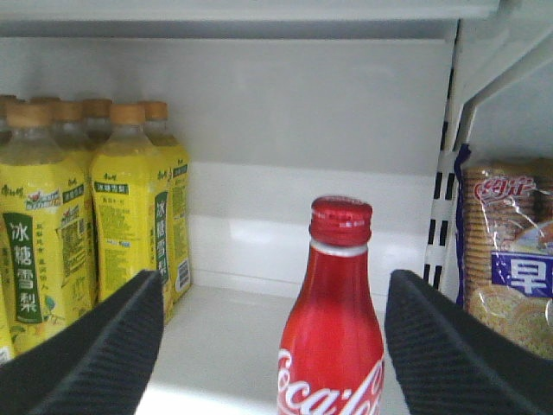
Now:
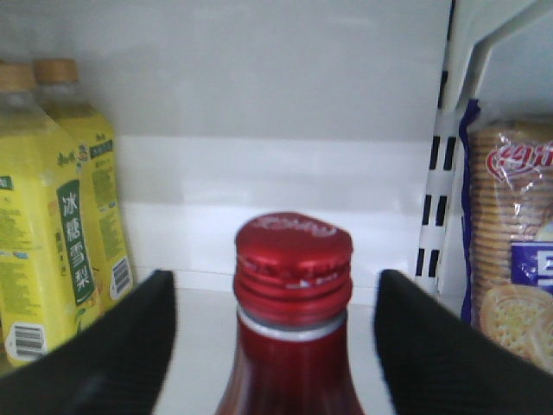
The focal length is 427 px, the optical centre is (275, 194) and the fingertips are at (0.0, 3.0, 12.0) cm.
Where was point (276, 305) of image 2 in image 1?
[333, 235]
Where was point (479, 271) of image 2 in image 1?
[469, 276]
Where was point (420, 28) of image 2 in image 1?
[427, 88]
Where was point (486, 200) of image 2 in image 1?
[474, 220]
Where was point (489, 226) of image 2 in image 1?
[476, 241]
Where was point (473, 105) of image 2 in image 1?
[465, 148]
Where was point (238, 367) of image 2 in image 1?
[309, 273]
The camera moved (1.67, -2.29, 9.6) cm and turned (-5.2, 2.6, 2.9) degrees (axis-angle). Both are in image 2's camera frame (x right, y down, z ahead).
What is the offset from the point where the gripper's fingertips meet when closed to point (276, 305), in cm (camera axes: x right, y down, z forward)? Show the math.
Match in image 1: (333, 235)
Lens distortion: small
With the camera's turn undone = (333, 235) rotated by (5.2, -2.6, -2.9) degrees = (314, 194)
Shift in y = 194 − 305 = -111 px
Pixels from centre = 194 − 194 = 0 px
Depth = (focal length × move down − pixels from centre × move ahead) ÷ shift = (427 × (-2.29) − 0 × 9.6) ÷ (-111) = (-977.83 − 0) ÷ (-111) = -977.83 ÷ (-111) = 8.8 cm
Right of the camera = (x − centre x) × depth ÷ focal length = (276 − 275) × 8.8 ÷ 427 = 0.0 cm
Down from the camera = (y − centre y) × depth ÷ focal length = (305 − 194) × 8.8 ÷ 427 = 2.3 cm
From the fingertips = (right, down, depth) − fingertips = (0.0, 2.3, 8.8) − (0.0, 3.0, 12.0) = (0.0, -0.7, -3.2) cm
Would closing now pinch that exact spot? no
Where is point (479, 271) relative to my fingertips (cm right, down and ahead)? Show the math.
Match in image 1: (469, 276)
Lens distortion: small
With the camera's turn undone = (469, 276) rotated by (5.2, -2.6, -2.9) degrees = (447, 226)
Shift in y = 226 − 271 = -45 px
Pixels from centre = 226 − 194 = 32 px
Depth = (focal length × move down − pixels from centre × move ahead) ÷ shift = (427 × (-2.29) − 32 × 9.6) ÷ (-45) = (-977.83 − 307.2) ÷ (-45) = -1285.03 ÷ (-45) = 28.6 cm
Right of the camera = (x − centre x) × depth ÷ focal length = (479 − 275) × 28.6 ÷ 427 = 13.7 cm
Down from the camera = (y − centre y) × depth ÷ focal length = (271 − 194) × 28.6 ÷ 427 = 5.2 cm
From the fingertips = (right, down, depth) − fingertips = (13.7, 5.2, 28.6) − (0.0, 3.0, 12.0) = (13.7, 2.2, 16.6) cm
Would closing now pinch that exact spot? no
